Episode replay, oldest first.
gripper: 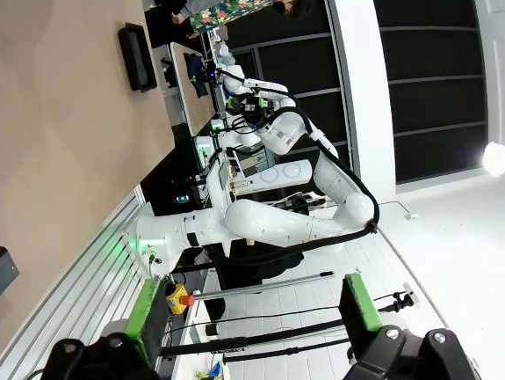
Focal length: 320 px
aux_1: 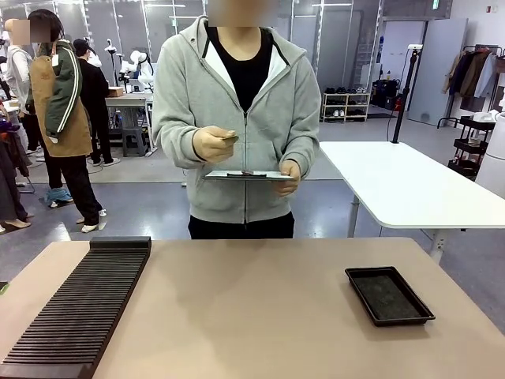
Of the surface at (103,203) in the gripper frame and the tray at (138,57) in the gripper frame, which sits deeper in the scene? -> the tray at (138,57) in the gripper frame
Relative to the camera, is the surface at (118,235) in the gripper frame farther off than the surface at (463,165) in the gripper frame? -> no
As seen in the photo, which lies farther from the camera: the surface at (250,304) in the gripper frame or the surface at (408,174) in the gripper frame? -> the surface at (408,174) in the gripper frame
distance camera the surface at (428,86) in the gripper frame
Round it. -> 451 cm
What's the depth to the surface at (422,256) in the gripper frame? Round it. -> 342 cm
